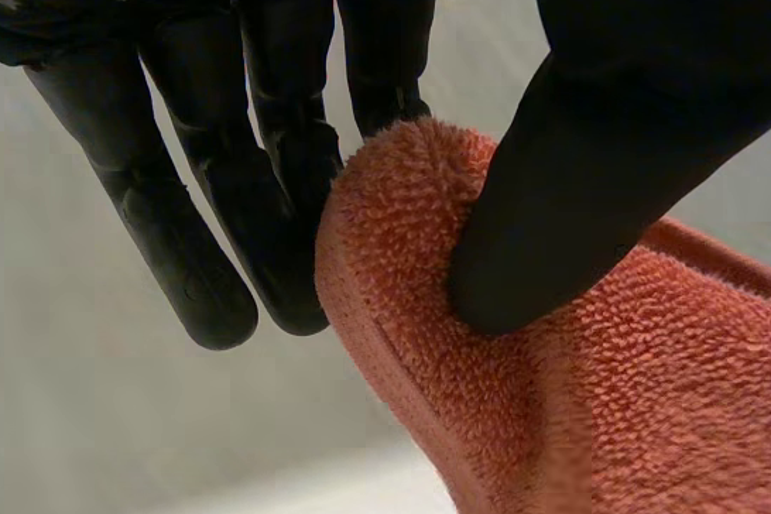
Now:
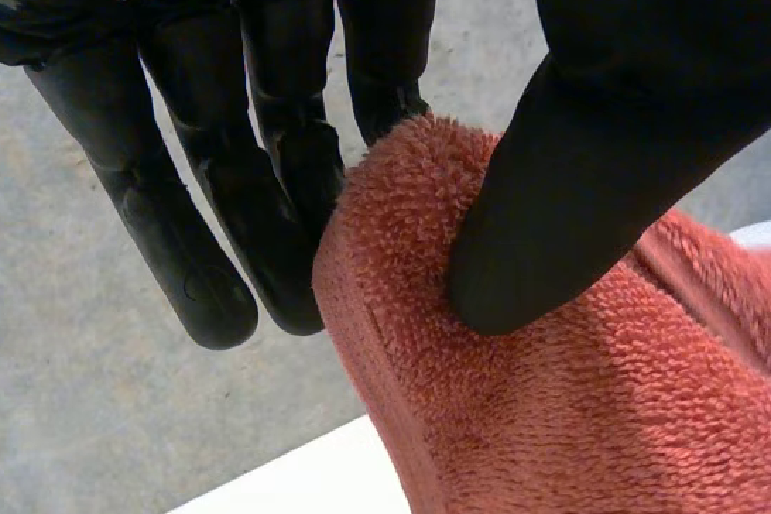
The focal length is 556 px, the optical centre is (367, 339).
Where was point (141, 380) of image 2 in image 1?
[159, 376]
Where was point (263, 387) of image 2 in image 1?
[280, 405]
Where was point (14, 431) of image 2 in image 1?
[25, 406]
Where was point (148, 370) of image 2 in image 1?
[168, 367]
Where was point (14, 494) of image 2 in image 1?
[12, 470]
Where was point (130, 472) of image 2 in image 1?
[131, 468]
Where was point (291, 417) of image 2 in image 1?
[304, 440]
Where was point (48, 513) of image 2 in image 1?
[42, 495]
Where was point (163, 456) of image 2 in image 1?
[166, 458]
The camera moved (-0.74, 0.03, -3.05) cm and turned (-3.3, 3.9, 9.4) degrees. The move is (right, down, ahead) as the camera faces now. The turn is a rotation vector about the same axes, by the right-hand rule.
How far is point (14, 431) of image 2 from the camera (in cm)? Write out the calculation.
Match in image 1: (25, 406)
Lens distortion: small
With the camera's turn undone = (25, 406) rotated by (3.3, -3.9, -9.4) degrees = (-12, 436)
Disparity in x = -12 - 14 = -26 px
Pixels from centre = -12 - 367 = -379 px
Depth = (focal length · move right - pixels from centre · move ahead) / disparity = (556 · (-0.74) - (-379) · (-3.05)) / (-26) = (-411.44 - 1155.95) / (-26) = -1567.39 / (-26) = 60.3 cm
